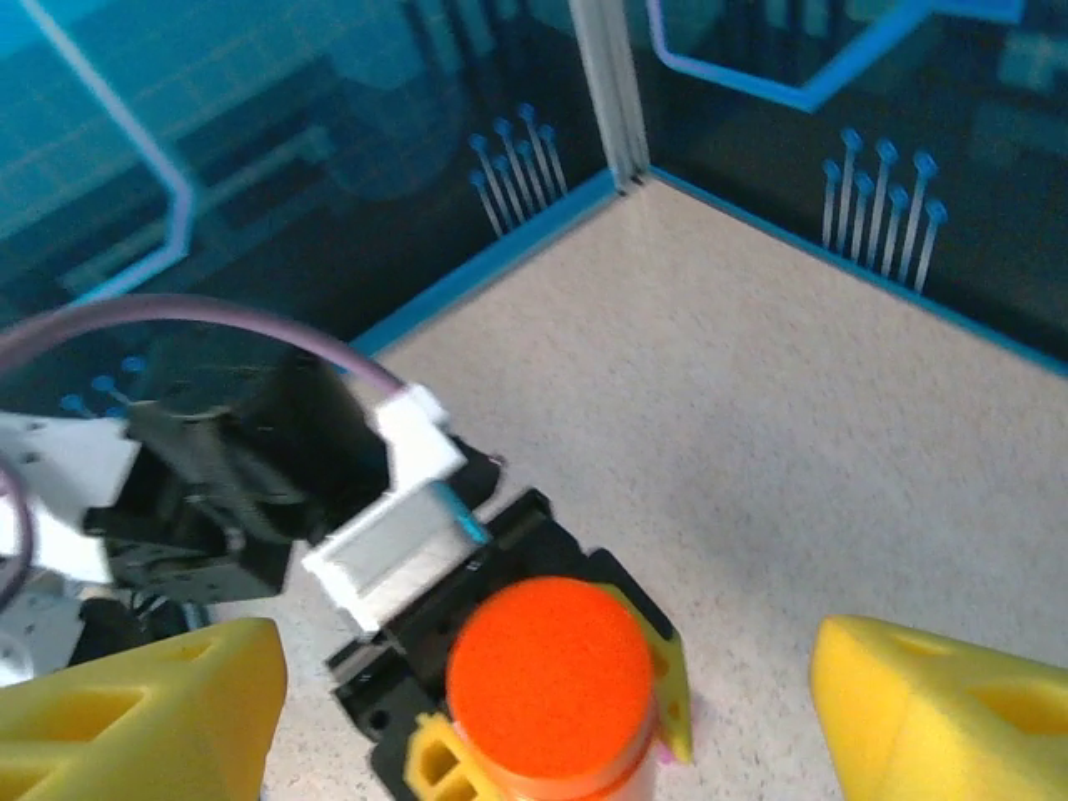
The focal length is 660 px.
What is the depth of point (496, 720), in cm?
14.9
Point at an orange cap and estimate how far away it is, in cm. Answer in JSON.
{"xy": [551, 666], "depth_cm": 15.5}
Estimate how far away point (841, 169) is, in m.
0.62
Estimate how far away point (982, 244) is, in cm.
54.6
